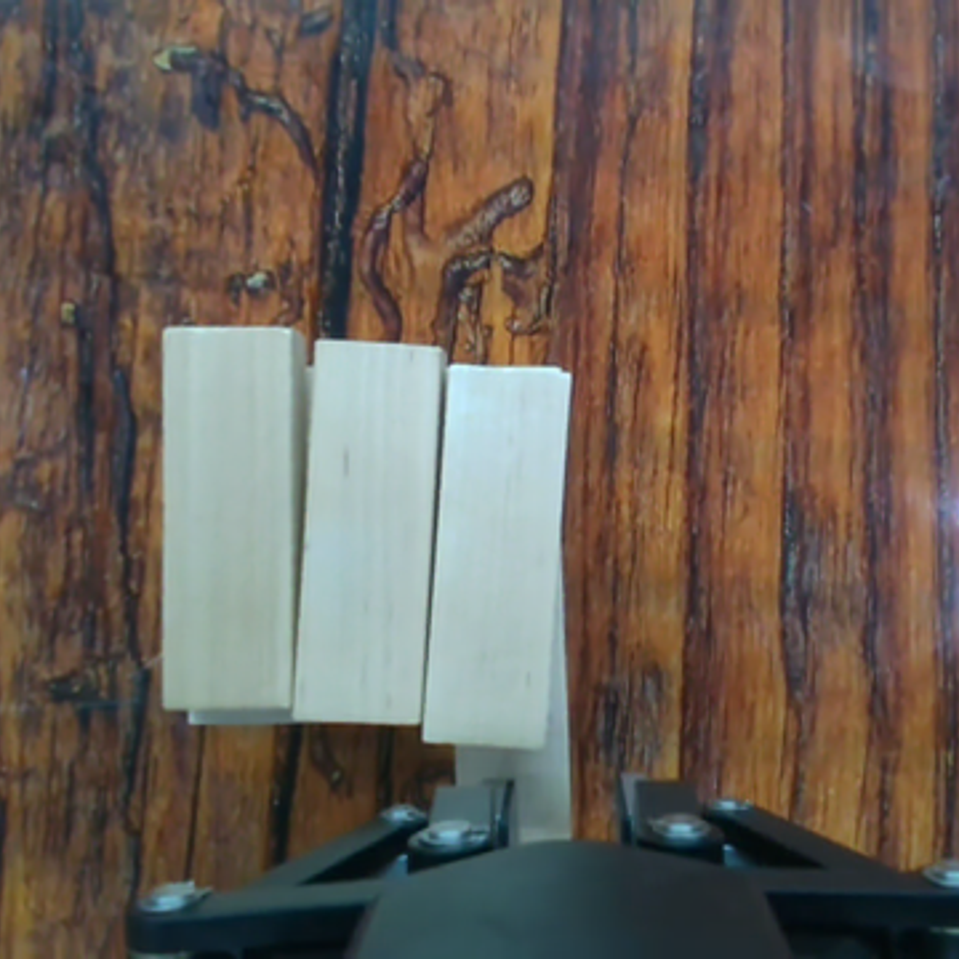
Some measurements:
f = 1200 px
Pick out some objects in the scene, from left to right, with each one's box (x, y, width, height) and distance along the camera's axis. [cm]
light wooden block: [162, 328, 144, 383], 23.7 cm
light wooden block: [293, 341, 155, 384], 23.6 cm
light wooden block: [424, 368, 146, 381], 23.7 cm

